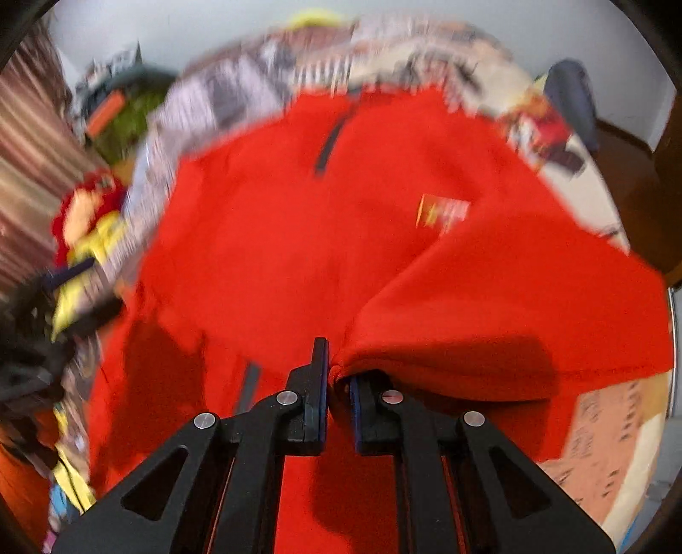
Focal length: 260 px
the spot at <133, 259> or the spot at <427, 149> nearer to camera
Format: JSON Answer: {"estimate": "spot at <427, 149>"}
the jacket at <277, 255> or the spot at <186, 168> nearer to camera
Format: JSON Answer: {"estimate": "jacket at <277, 255>"}
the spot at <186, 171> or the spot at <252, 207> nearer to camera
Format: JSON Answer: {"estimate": "spot at <252, 207>"}
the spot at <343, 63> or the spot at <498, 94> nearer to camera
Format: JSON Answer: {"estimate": "spot at <498, 94>"}
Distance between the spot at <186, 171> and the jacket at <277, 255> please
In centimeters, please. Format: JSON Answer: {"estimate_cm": 27.3}
